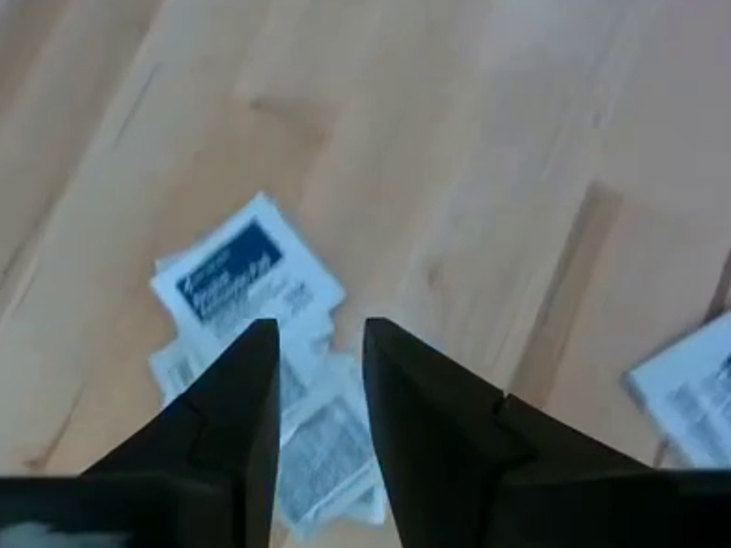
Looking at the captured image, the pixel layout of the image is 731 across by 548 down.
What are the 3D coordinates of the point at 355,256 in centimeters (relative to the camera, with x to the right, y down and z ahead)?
(-0.4, -0.6, 21.0)

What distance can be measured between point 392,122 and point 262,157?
4.9cm

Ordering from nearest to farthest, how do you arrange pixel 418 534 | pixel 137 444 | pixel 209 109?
pixel 137 444 < pixel 418 534 < pixel 209 109

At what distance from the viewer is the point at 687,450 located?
0.614 ft

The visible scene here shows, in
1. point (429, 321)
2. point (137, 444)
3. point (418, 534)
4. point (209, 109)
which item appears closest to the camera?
point (137, 444)

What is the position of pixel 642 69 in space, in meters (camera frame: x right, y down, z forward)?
(0.091, -0.068, 0.214)

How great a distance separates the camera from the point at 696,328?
0.645 ft

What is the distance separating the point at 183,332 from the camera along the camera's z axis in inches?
8.10

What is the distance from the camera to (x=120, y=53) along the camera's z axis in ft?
0.772

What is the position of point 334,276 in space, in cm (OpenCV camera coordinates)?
(-1.1, 0.1, 20.9)

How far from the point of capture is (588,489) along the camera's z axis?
0.158 feet

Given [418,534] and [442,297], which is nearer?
[418,534]

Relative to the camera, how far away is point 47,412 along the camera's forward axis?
208 millimetres

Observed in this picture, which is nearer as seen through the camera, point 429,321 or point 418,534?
point 418,534

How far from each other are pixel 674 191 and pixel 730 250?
0.93 inches

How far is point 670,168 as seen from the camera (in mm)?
207

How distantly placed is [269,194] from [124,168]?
60 mm

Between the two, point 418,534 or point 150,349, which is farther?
point 150,349

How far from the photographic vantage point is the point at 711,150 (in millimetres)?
207

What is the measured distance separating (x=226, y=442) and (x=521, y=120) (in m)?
0.180

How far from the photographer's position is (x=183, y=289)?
0.687ft

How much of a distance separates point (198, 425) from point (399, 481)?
3.5cm

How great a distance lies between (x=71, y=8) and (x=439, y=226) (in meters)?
0.182
